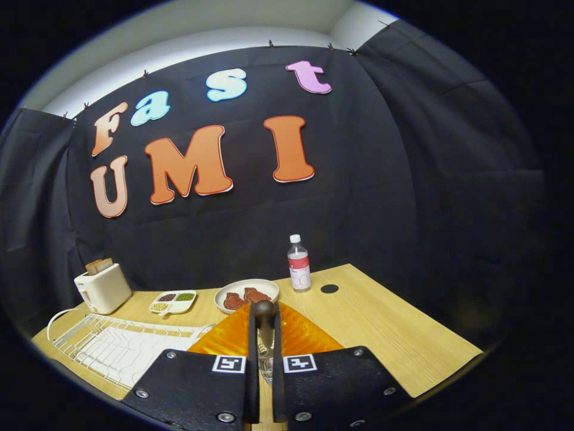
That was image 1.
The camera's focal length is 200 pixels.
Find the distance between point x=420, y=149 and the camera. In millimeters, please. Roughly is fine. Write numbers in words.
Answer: six hundred nine millimetres
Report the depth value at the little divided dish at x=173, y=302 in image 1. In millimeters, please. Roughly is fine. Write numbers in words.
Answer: four hundred fifty-nine millimetres
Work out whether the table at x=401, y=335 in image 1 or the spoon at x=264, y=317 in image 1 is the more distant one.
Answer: the table
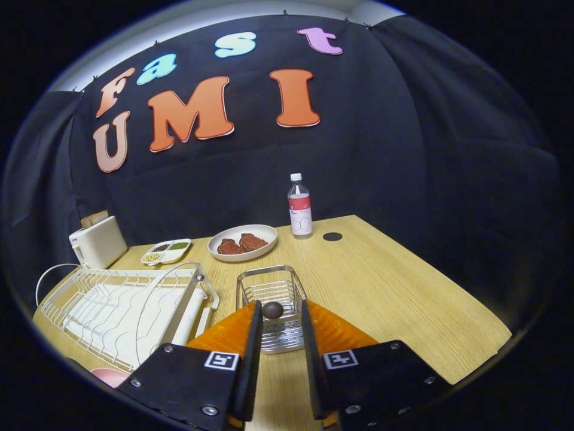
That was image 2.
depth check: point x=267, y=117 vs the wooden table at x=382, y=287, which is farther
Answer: point x=267, y=117
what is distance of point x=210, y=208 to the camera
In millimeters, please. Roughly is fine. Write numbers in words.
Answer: six hundred sixty-one millimetres
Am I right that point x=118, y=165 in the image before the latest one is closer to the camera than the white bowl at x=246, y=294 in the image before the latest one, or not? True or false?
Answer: false
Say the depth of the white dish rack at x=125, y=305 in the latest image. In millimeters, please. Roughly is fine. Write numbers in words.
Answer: two hundred thirty-six millimetres
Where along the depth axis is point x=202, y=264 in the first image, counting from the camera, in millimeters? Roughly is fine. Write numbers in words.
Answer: six hundred sixty-six millimetres
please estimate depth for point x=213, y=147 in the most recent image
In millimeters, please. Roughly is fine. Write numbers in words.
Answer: six hundred three millimetres
